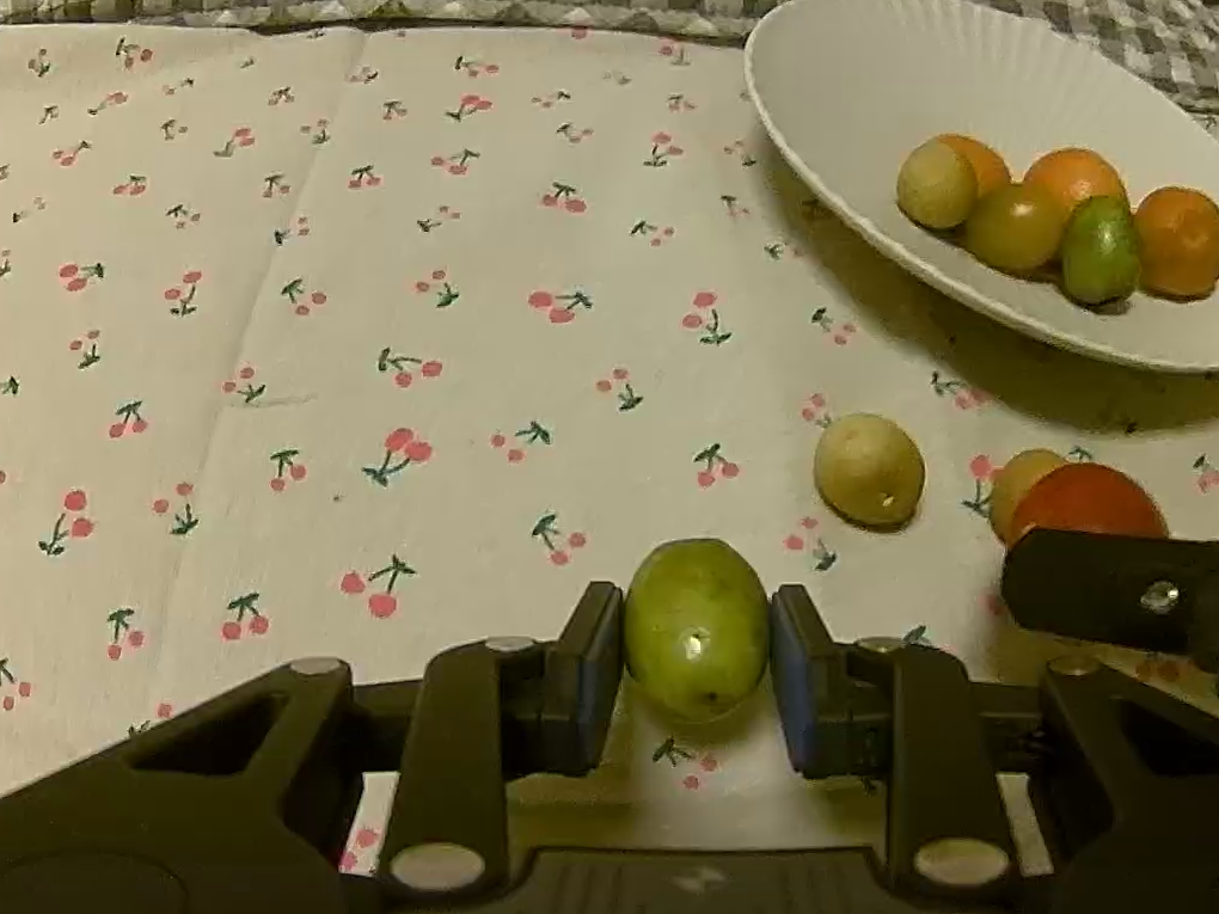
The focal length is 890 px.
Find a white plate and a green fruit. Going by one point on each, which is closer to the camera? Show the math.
White plate: pixel (859, 74), depth ≈ 31.9 cm
Green fruit: pixel (693, 608), depth ≈ 14.2 cm
Depths: 14.2 < 31.9
Answer: green fruit
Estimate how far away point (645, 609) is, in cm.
14.5
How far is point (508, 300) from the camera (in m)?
0.249
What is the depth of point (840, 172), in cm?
27.2
